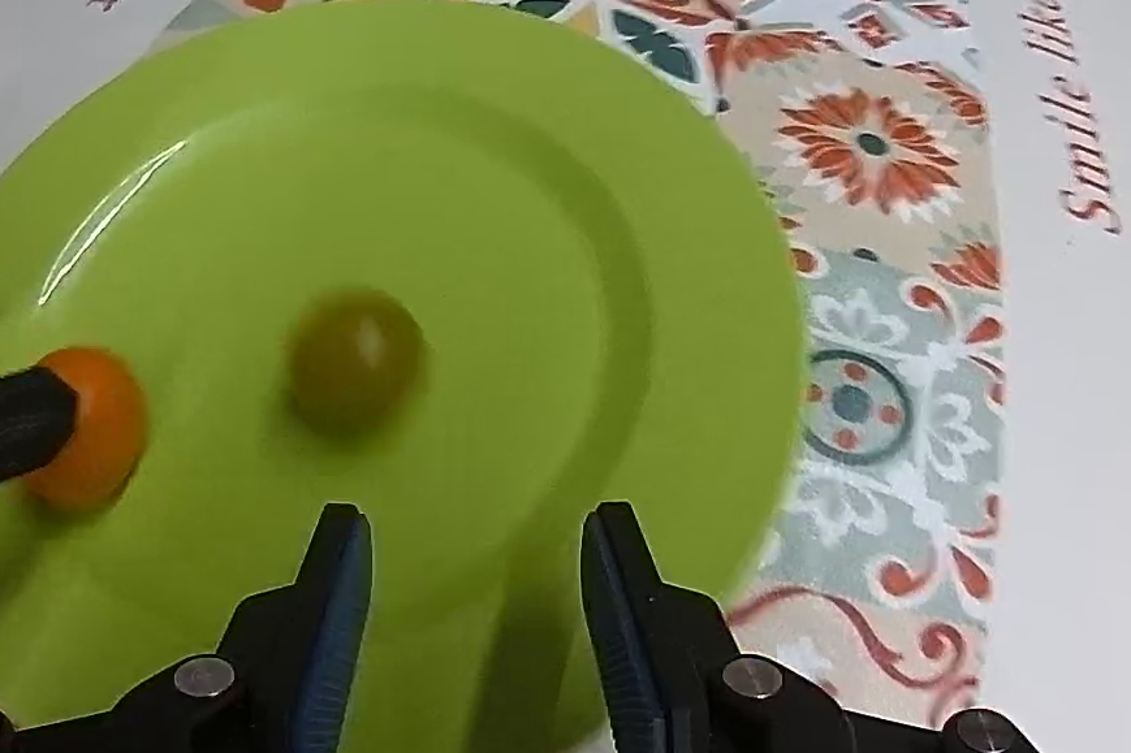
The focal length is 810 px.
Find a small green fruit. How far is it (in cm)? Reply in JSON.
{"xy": [355, 360], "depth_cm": 15.7}
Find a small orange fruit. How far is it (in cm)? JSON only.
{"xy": [95, 425], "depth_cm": 14.8}
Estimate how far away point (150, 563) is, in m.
0.153
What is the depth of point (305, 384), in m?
0.161
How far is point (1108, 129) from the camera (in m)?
0.220
